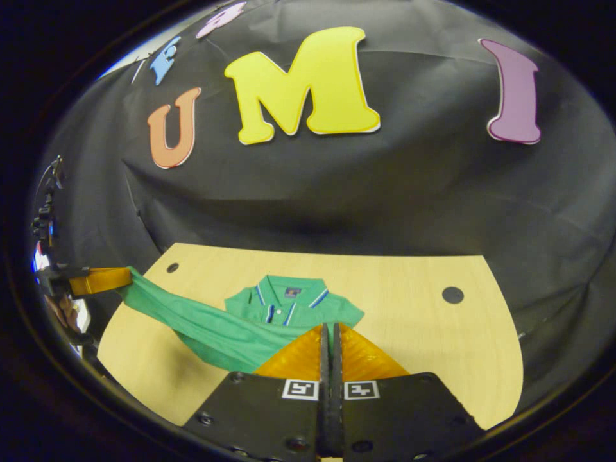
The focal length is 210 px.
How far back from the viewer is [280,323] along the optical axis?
0.390m

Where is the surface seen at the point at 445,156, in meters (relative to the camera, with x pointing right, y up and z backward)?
(0.271, 0.175, -0.322)

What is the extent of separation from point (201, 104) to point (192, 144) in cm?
14.7

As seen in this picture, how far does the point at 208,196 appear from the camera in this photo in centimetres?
62.2

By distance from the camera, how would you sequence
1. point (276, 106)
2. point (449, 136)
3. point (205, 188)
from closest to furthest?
point (449, 136) < point (276, 106) < point (205, 188)

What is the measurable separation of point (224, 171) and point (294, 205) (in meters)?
0.235

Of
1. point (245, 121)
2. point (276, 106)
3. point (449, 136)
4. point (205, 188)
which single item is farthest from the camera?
point (205, 188)

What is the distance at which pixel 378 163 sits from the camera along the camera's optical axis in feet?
1.279

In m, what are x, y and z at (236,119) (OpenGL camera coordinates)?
(-0.191, 0.318, -0.429)

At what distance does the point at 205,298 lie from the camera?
1.571 ft

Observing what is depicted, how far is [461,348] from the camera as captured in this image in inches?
9.66

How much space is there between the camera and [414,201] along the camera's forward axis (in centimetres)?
42.0

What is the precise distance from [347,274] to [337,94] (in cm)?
46.4

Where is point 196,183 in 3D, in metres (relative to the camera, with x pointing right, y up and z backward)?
(-0.376, 0.178, -0.601)

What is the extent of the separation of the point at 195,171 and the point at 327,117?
1.499 ft

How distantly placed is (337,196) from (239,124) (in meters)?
0.330

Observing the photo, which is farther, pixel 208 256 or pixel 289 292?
pixel 208 256

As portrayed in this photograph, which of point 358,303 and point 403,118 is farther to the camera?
point 358,303

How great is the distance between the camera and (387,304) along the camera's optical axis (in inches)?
15.40

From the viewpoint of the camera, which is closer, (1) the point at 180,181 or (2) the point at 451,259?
(2) the point at 451,259

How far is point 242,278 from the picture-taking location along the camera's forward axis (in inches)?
20.92

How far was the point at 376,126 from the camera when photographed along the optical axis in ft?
1.103

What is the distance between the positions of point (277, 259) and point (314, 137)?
38.1 cm
